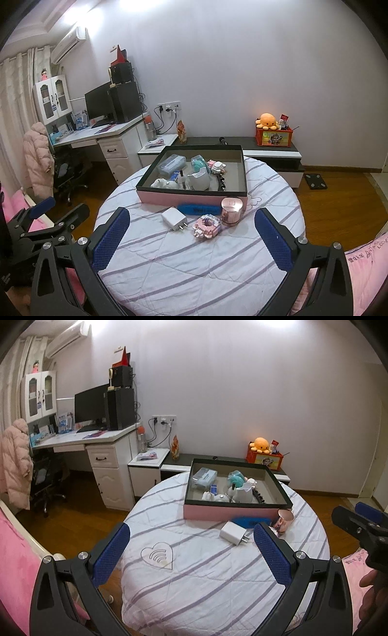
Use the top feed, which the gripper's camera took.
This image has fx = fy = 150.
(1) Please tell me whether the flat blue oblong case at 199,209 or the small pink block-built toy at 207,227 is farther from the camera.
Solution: the flat blue oblong case
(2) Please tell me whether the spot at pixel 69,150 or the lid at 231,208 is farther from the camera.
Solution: the spot at pixel 69,150
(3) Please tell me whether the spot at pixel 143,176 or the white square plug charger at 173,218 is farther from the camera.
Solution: the spot at pixel 143,176
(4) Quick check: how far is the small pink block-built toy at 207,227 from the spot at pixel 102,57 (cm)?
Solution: approx. 204.3 centimeters
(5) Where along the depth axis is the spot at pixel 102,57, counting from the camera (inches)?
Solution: approx. 47.8 inches
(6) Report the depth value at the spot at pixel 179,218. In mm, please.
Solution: approx. 321 millimeters
